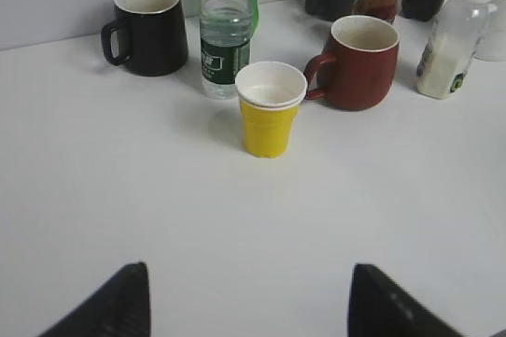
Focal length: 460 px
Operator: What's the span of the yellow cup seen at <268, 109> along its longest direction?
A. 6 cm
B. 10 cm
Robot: B
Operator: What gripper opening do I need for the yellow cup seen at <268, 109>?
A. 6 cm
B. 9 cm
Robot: A
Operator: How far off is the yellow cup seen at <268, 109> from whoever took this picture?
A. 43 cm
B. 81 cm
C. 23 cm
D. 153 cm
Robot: A
